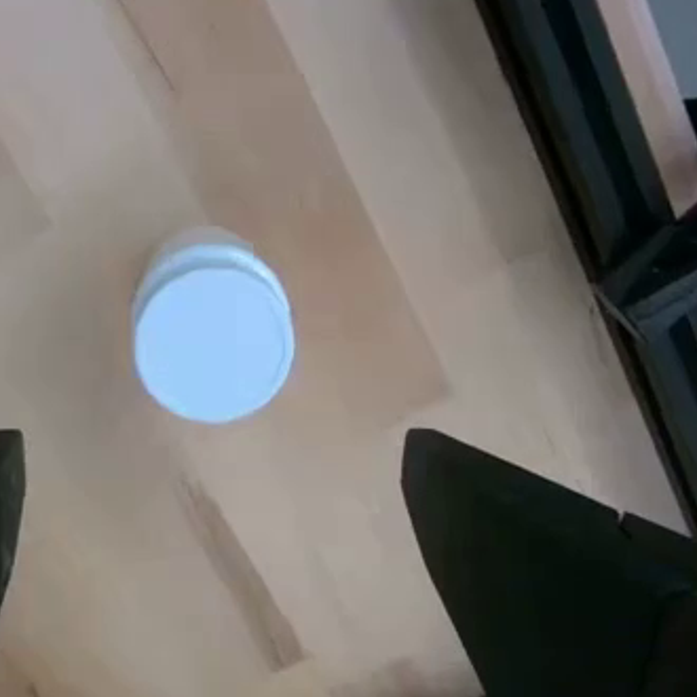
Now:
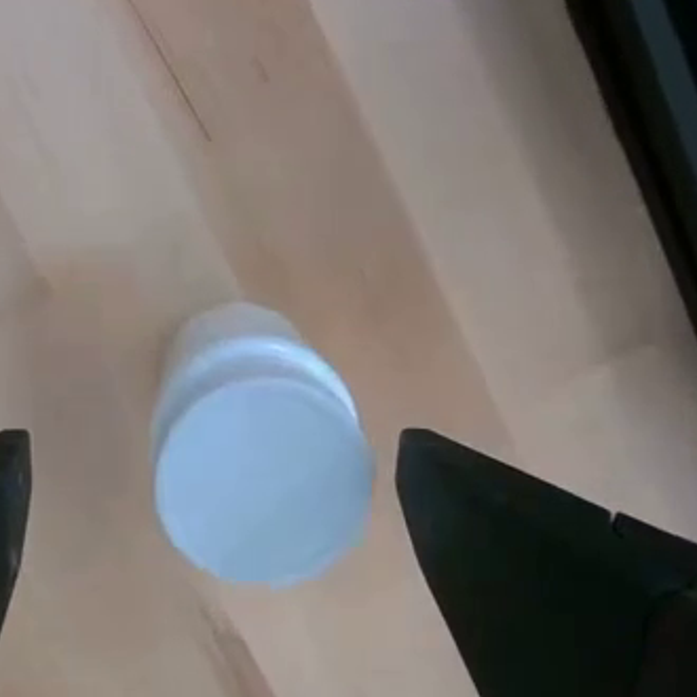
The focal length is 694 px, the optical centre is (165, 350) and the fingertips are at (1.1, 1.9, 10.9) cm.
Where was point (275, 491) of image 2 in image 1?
[226, 350]
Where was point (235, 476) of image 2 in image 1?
[196, 340]
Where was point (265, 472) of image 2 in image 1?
[218, 337]
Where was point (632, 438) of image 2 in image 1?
[525, 329]
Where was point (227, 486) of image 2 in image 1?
[190, 347]
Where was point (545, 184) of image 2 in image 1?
[451, 125]
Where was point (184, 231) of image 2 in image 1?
[158, 168]
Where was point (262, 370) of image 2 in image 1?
[216, 264]
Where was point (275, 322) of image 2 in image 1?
[232, 238]
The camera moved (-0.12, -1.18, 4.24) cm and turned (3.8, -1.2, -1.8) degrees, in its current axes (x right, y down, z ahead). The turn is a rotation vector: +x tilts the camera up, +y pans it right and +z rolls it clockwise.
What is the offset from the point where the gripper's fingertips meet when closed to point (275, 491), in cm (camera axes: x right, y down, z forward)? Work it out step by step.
In image 1: (226, 350)
Lens distortion: small
Corrected for the turn = (226, 350) rotated by (-3.8, 1.2, 1.8) degrees = (240, 398)
Parallax in y = 398 − 491 = -93 px
Pixels from centre = 398 − 350 = 48 px
Depth = (focal length × move down − pixels from centre × move ahead) ÷ parallax = (694 × (-1.18) − 48 × 4.24) ÷ (-93) = (-818.92 − 203.52) ÷ (-93) = -1022.44 ÷ (-93) = 11.0 cm
Right of the camera = (x − centre x) × depth ÷ focal length = (275 − 165) × 11.0 ÷ 694 = 1.7 cm
Down from the camera = (y − centre y) × depth ÷ focal length = (491 − 350) × 11.0 ÷ 694 = 2.2 cm
From the fingertips = (right, down, depth) − fingertips = (1.7, 2.2, 11.0) − (1.1, 1.9, 10.9) = (0.6, 0.3, 0.1) cm
Between the fingers? yes
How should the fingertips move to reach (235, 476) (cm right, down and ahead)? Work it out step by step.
In image 1: (196, 340)
Lens distortion: small
Corrected for the turn = (196, 340) rotated by (-3.8, 1.2, 1.8) degrees = (210, 387)
Parallax in y = 387 − 476 = -89 px
Pixels from centre = 387 − 350 = 37 px
Depth = (focal length × move down − pixels from centre × move ahead) ÷ parallax = (694 × (-1.18) − 37 × 4.24) ÷ (-89) = (-818.92 − 156.88) ÷ (-89) = -975.8 ÷ (-89) = 11.0 cm
Right of the camera = (x − centre x) × depth ÷ focal length = (235 − 165) × 11.0 ÷ 694 = 1.1 cm
Down from the camera = (y − centre y) × depth ÷ focal length = (476 − 350) × 11.0 ÷ 694 = 2.0 cm
From the fingertips = (right, down, depth) − fingertips = (1.1, 2.0, 11.0) − (1.1, 1.9, 10.9) = (0.0, 0.1, 0.1) cm
Between the fingers? yes
